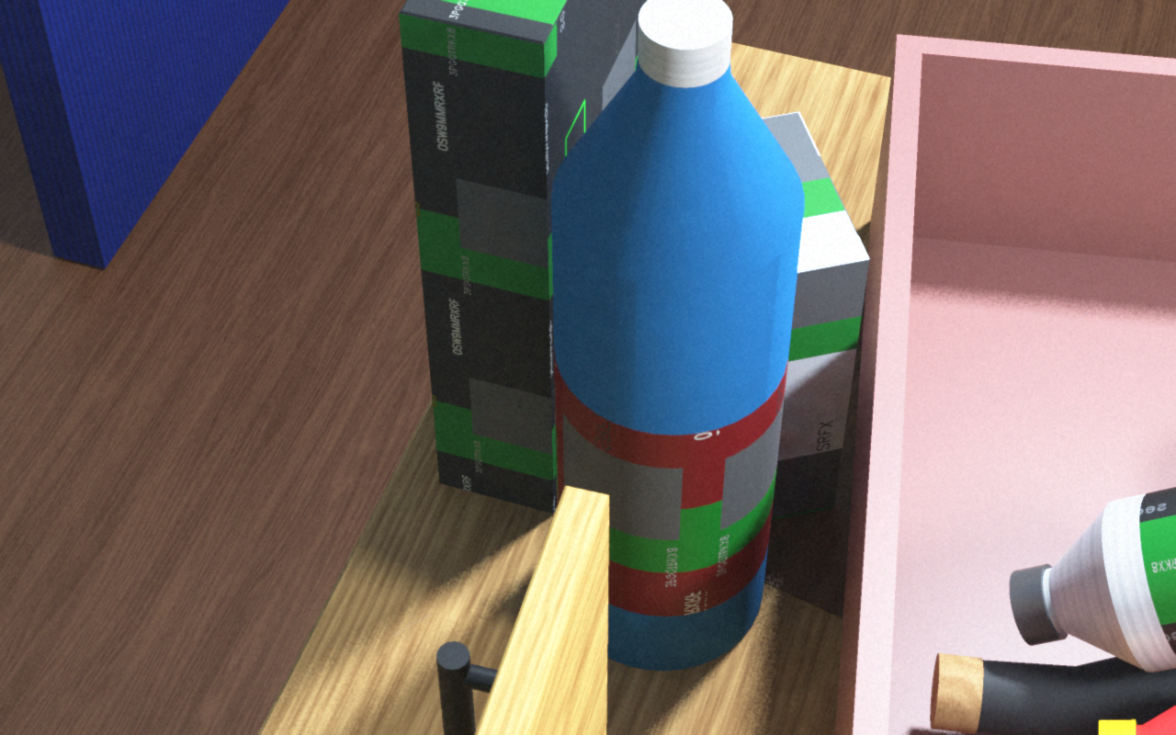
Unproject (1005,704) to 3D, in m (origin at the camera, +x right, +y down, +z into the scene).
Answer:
(0.162, 0.131, 0.814)

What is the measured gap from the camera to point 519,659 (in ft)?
1.973

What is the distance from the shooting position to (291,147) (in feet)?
7.056

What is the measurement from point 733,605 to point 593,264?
0.208 meters

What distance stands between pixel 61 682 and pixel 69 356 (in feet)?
1.188

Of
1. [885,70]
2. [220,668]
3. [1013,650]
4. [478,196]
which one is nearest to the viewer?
[478,196]

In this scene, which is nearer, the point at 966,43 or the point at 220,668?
the point at 966,43

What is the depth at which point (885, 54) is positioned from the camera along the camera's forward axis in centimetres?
224.6

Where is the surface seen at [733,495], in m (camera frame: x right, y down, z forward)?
(0.055, 0.049, 0.797)

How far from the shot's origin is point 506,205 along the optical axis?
2.602 feet

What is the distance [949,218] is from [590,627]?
436 millimetres

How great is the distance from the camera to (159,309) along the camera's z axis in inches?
78.82

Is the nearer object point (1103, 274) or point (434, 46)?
point (434, 46)

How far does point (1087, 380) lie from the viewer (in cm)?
97.7

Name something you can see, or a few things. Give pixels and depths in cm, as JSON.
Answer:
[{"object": "box", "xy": [494, 214], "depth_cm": 79.9}]

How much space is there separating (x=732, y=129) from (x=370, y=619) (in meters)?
0.310

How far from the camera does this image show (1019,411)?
3.167 feet

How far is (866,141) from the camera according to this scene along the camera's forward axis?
1089 millimetres
